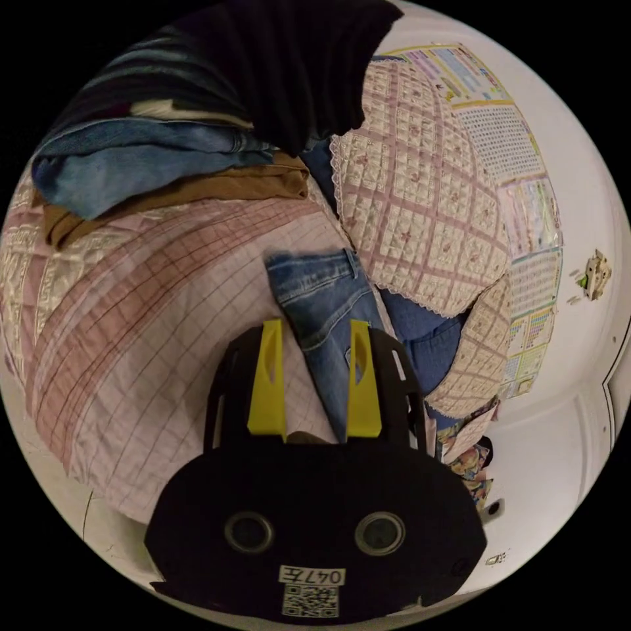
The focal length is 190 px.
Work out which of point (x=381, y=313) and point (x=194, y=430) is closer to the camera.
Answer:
point (x=194, y=430)
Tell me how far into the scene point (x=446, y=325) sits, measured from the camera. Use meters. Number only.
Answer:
0.878
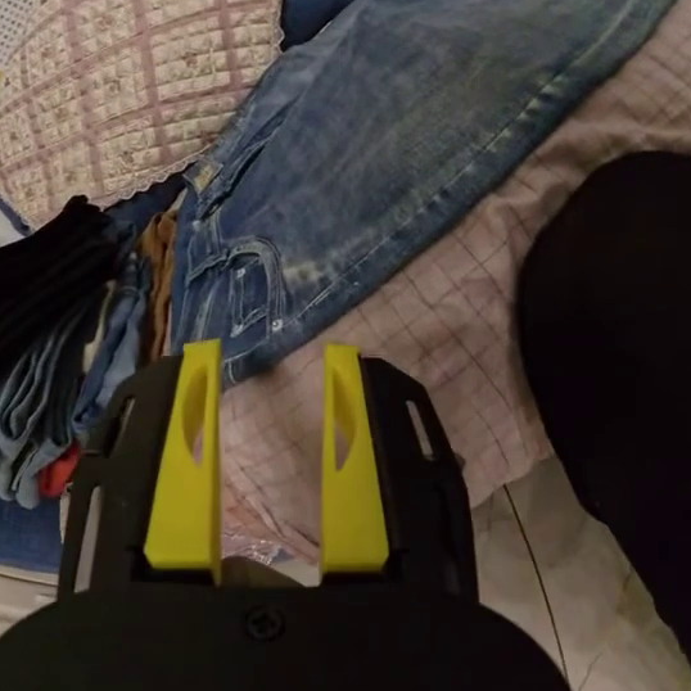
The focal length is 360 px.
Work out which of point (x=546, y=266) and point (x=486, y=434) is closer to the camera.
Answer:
point (x=546, y=266)
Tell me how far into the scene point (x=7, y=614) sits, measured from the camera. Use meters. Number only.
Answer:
0.620
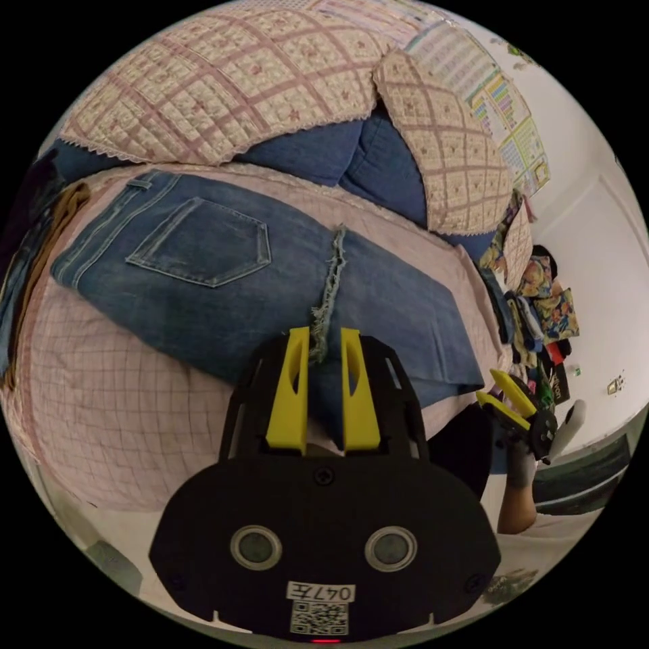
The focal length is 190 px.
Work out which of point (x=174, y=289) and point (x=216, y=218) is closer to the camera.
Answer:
point (x=174, y=289)
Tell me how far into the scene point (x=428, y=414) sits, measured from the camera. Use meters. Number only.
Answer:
0.361
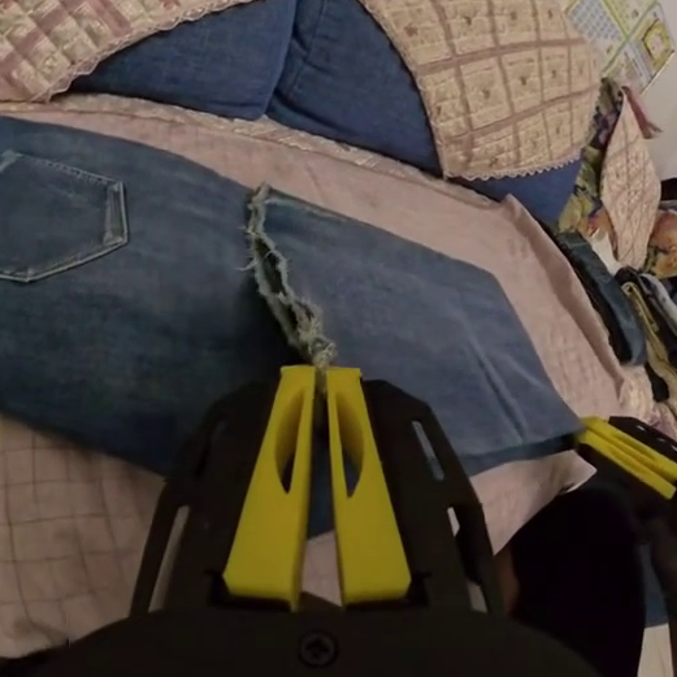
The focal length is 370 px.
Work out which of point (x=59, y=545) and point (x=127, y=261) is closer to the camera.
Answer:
point (x=59, y=545)
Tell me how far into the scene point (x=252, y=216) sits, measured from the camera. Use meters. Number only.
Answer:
0.431
